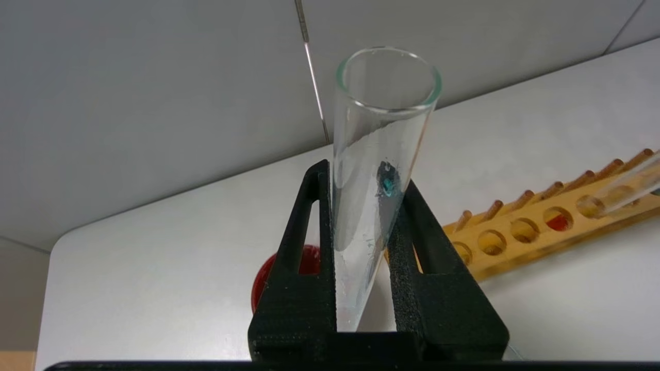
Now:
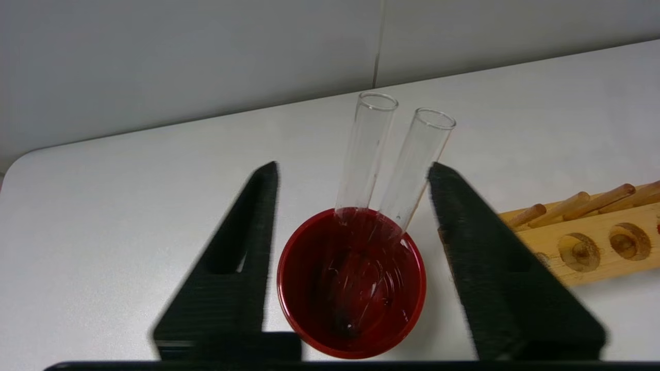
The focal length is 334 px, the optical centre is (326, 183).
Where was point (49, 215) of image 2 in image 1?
[86, 280]
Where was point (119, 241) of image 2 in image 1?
[141, 293]
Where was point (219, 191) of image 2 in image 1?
[214, 244]
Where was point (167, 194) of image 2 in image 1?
[175, 251]
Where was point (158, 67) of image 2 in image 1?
[158, 158]
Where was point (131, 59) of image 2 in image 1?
[138, 156]
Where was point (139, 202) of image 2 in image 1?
[154, 261]
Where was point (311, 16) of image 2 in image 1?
[263, 107]
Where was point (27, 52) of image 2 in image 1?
[67, 165]
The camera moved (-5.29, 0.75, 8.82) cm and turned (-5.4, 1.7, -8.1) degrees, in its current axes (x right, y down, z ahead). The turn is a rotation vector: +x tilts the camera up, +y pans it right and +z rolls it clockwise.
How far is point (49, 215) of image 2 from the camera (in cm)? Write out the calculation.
Match in image 1: (86, 280)
Lens distortion: small
With the camera's turn undone = (86, 280) rotated by (5.4, -1.7, 8.1) degrees = (66, 213)
Shift in x = 66 - 49 = 17 px
Pixels from centre = 66 - 326 = -260 px
Depth = (focal length · move right - pixels from centre · move ahead) / shift = (334 · (-5.29) - (-260) · 8.82) / 17 = (-1766.86 - (-2293.2)) / 17 = 526.34 / 17 = 31.0 cm
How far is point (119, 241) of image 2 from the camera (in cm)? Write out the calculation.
Match in image 1: (141, 293)
Lens distortion: small
With the camera's turn undone = (141, 293) rotated by (5.4, -1.7, 8.1) degrees = (121, 233)
Shift in y = 233 - 241 = -8 px, too small to triangulate
Depth ≈ 29.4 cm
